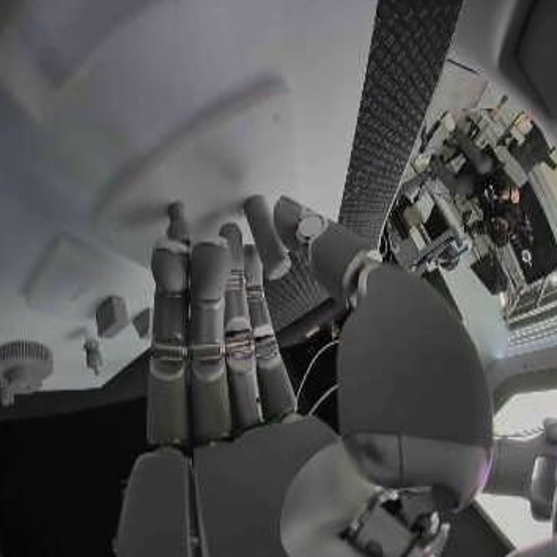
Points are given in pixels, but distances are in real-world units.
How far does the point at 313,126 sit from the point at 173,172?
0.081 metres

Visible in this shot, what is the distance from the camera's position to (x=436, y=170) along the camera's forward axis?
1.782 metres

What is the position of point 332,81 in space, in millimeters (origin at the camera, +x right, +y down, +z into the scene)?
(26, -85, 93)

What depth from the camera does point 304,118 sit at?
0.107m

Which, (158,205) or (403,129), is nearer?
(158,205)

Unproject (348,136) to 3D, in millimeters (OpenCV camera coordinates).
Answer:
(47, -82, 133)

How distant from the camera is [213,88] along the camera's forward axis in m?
0.073

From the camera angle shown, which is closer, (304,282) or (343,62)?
(343,62)

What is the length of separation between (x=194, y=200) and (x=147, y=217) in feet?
0.090

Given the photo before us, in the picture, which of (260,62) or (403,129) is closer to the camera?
(260,62)

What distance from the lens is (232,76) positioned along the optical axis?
0.239ft

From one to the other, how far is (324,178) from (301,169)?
0.101ft

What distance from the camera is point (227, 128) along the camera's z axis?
0.294 ft

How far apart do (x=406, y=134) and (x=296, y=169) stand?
0.399 ft

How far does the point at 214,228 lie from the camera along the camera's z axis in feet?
0.463

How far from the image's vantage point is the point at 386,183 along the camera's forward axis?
0.224 meters

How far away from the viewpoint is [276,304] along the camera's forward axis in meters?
0.401
